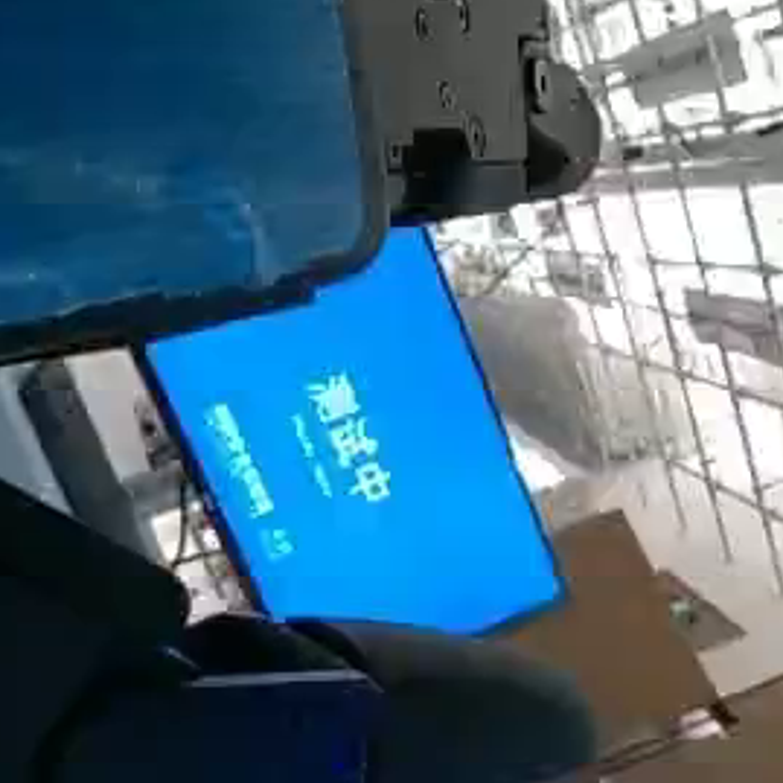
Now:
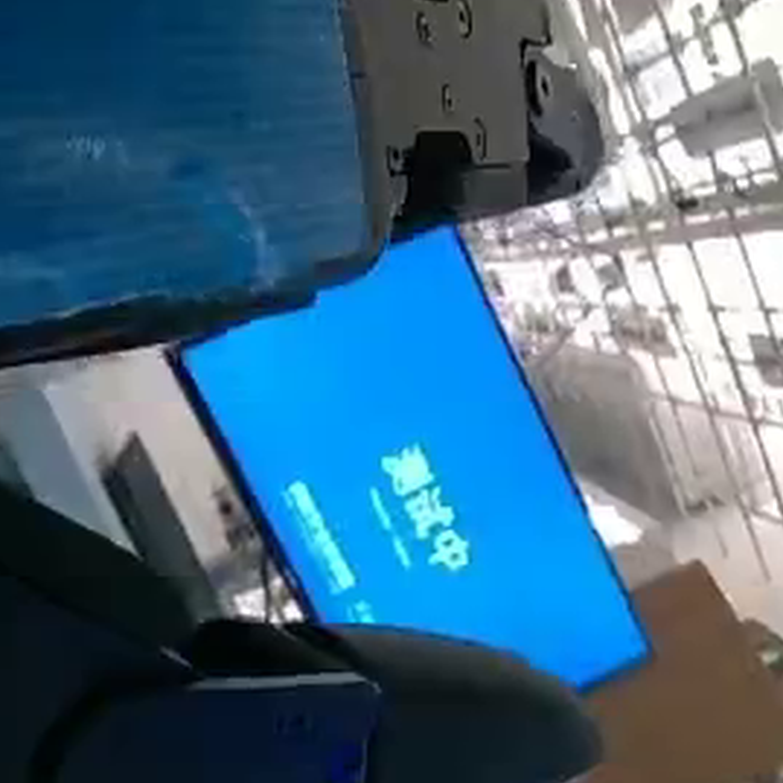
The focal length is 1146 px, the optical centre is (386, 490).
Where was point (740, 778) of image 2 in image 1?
[644, 724]
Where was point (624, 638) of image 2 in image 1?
[541, 581]
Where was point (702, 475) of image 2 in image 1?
[628, 426]
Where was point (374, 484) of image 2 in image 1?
[297, 410]
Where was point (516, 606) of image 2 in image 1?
[435, 544]
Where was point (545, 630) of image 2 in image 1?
[463, 568]
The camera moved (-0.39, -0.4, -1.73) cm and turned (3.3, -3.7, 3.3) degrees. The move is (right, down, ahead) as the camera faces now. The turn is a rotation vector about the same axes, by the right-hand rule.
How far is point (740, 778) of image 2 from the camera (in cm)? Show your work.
Same point in image 1: (644, 724)
Lens distortion: small
With the camera's turn undone = (644, 724) rotated by (-3.3, 3.7, -3.3) degrees = (743, 780)
Parallax in x = 743 - 740 = 3 px, too small to triangulate
Estimated depth: about 387.5 cm
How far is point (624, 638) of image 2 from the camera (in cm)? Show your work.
Same point in image 1: (541, 581)
Lens distortion: small
With the camera's turn undone = (541, 581) rotated by (-3.3, 3.7, -3.3) degrees = (625, 638)
Parallax in x = 625 - 624 = 1 px, too small to triangulate
Estimated depth: about 136.1 cm
